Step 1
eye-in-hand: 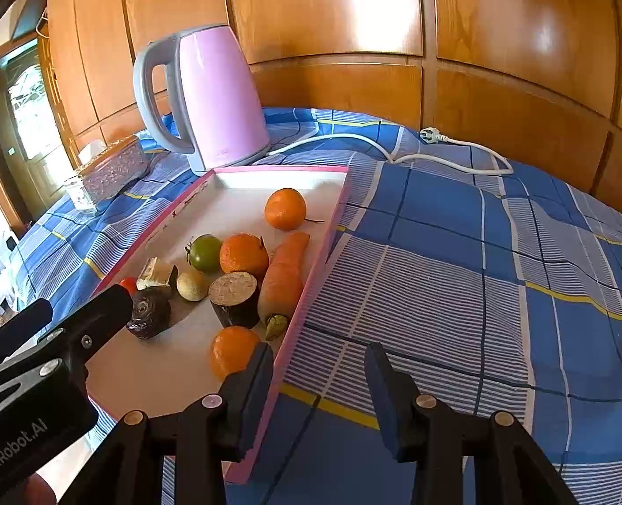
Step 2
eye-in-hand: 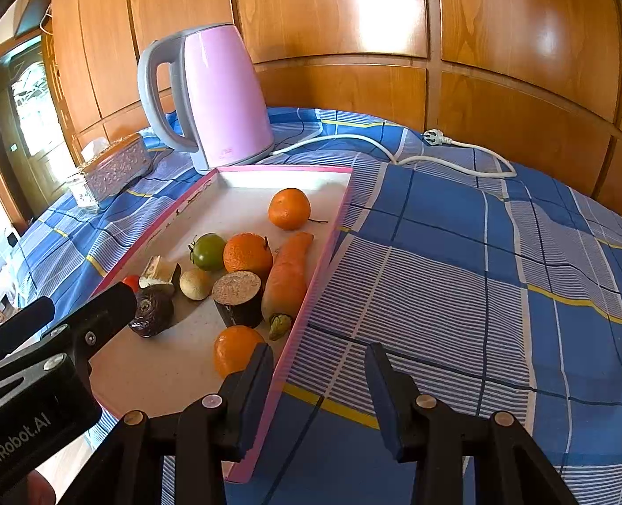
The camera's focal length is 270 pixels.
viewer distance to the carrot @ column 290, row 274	7 in.
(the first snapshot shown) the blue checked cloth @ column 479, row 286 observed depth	8 in.
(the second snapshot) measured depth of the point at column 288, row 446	5 in.
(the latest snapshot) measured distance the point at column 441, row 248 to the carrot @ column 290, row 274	6 in.
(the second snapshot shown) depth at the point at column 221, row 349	6 in.
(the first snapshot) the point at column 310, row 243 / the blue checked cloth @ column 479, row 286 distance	6 in.
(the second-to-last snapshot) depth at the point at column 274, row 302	6 in.
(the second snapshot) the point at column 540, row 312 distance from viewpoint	7 in.
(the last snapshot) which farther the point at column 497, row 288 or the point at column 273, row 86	The point at column 273, row 86.
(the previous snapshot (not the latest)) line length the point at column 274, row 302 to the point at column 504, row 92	19 in.
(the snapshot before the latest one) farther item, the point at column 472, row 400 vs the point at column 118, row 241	The point at column 118, row 241.
